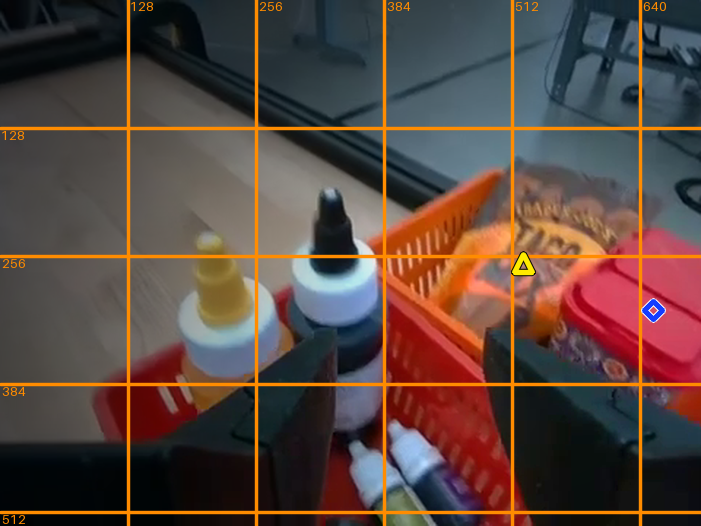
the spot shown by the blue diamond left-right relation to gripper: Right.
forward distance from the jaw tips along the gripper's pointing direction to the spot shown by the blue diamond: 4.0 cm.
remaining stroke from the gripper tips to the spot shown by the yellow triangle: 11.6 cm.
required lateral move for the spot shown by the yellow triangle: Right.
